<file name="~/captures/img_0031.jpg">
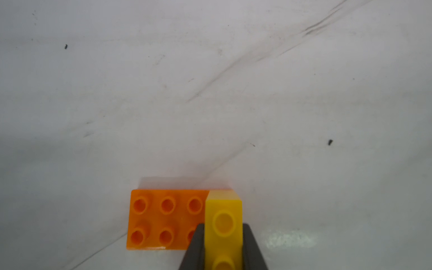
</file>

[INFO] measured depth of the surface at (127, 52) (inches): 5.6
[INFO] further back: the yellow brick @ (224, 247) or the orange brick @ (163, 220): orange brick
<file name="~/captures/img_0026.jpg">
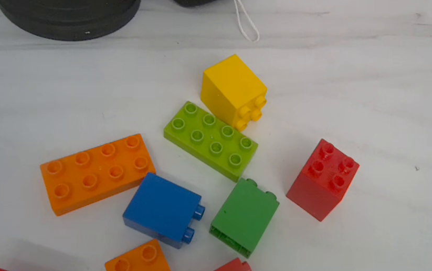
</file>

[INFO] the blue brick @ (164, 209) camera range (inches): 8.8
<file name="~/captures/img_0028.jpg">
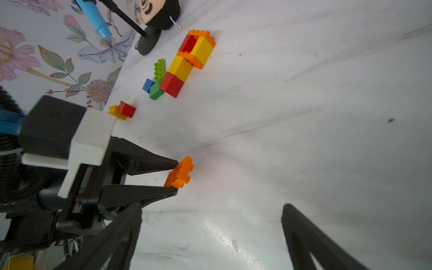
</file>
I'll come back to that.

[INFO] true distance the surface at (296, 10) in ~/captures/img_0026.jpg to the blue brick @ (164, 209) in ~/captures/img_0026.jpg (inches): 9.5
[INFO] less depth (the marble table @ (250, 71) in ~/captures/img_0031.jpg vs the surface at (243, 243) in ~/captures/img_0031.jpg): surface at (243, 243) in ~/captures/img_0031.jpg
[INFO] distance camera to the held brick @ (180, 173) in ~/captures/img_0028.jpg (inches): 6.9
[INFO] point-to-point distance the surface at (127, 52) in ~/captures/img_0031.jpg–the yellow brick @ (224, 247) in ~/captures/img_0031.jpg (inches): 5.4
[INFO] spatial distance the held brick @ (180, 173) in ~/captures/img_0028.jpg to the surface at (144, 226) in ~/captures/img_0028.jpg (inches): 7.6
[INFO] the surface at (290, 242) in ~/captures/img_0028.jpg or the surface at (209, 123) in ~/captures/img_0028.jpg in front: surface at (290, 242) in ~/captures/img_0028.jpg
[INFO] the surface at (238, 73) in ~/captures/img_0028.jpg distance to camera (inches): 10.2
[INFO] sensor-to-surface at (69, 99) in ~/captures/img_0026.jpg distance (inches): 10.9
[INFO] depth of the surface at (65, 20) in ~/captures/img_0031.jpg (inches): 5.8
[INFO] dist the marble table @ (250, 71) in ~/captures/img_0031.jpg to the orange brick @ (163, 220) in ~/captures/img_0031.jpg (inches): 4.3
